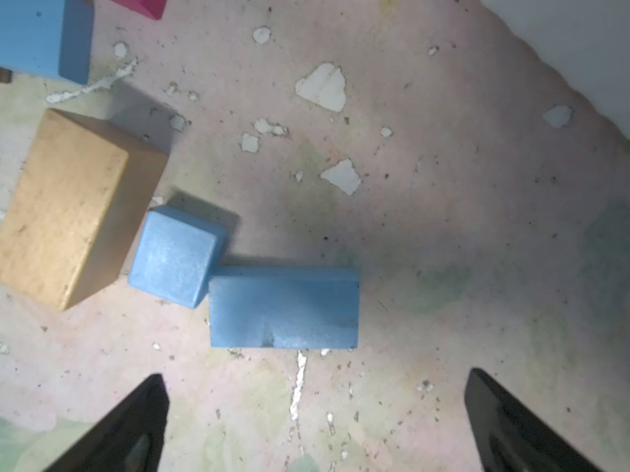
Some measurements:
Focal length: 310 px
Between the blue block seen at [32, 19] and the tan block seen at [90, 177], which object is the farther one from the gripper's fingertips?
Answer:
blue block
When the blue block seen at [32, 19] is moved to the blue cube seen at [181, 241], does it go right or left in the photo?
Answer:
right
In screen terms, is the blue block seen at [32, 19] up or down from the blue cube seen at [181, 241]?
Answer:
up
